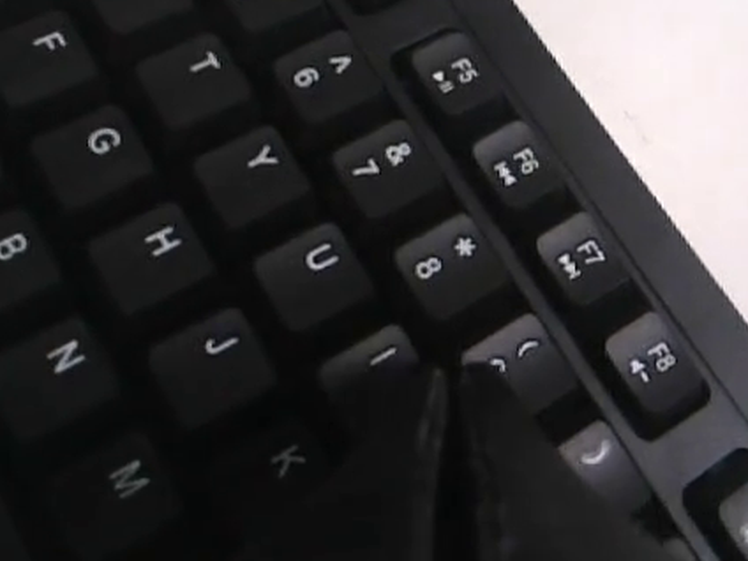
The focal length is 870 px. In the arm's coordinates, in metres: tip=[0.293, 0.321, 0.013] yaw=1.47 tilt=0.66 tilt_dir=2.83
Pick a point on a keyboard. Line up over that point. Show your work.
Keyboard: pixel (231, 150)
Going straight down, the gripper lands at: (438, 474)
Gap right in the image ≈ -0.033 m
Gap up in the image ≈ 0.049 m
Image right, in the arm's axes = (cos(yaw), sin(yaw)) = (cos(1.47), sin(1.47)) = (0.101, 0.995)
Image up, in the arm's axes = (-sin(yaw), cos(yaw)) = (-0.995, 0.101)
Move = gap right · image right + gap up · image up = -0.033 · (0.101, 0.995) + 0.049 · (-0.995, 0.101) = (-0.052, -0.028) m
New position = tip + move = (0.293, 0.321) + (-0.052, -0.028) = (0.241, 0.293) m
Distance to move = √((-0.052)² + (-0.028)²) = 0.059 m
Already lined up (within 0.02 m)? 0.059 ≥ 0.02, so no
